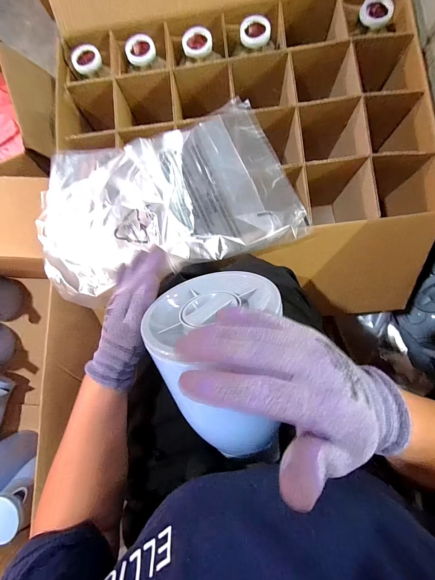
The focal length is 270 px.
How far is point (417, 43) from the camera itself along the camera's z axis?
491mm

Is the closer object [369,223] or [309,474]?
[309,474]

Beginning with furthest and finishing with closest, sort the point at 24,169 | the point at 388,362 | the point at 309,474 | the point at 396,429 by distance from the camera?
the point at 24,169
the point at 388,362
the point at 396,429
the point at 309,474

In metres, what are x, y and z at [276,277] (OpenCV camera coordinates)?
(0.090, -0.018, 0.406)

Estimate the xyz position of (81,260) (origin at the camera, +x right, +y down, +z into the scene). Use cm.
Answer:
(-25.1, -5.5, 49.6)

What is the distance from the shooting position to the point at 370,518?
193 millimetres

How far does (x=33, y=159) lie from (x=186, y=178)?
687mm

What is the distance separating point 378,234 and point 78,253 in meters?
0.54

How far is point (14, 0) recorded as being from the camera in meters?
1.35

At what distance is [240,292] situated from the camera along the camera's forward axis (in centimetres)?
29.4

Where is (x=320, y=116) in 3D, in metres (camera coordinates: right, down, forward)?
(0.193, -0.326, 0.504)

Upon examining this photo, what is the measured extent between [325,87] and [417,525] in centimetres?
73.0

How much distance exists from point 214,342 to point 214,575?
5.96 inches

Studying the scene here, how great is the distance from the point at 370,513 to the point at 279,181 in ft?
1.48

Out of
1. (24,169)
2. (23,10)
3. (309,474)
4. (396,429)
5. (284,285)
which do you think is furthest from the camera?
(23,10)

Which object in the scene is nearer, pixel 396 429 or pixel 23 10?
pixel 396 429

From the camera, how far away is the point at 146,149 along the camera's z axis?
0.48 m

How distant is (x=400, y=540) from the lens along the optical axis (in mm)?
180

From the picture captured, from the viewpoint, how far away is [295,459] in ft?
0.46

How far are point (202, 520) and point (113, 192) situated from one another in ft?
1.59

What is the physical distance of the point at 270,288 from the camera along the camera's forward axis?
28.3 cm

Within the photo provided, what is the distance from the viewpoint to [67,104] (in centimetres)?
57.7

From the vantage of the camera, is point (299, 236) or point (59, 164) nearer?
point (299, 236)
